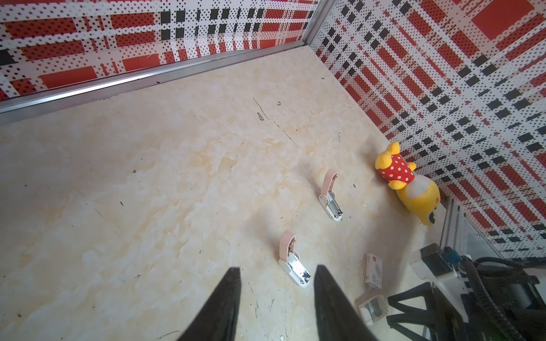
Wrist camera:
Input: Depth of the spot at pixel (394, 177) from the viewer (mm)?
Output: 506 mm
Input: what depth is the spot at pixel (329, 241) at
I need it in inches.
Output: 15.5 in
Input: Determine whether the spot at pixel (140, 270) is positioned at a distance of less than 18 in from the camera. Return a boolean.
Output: true
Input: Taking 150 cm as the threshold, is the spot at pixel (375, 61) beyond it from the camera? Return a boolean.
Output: false
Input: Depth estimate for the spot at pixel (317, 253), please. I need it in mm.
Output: 372 mm
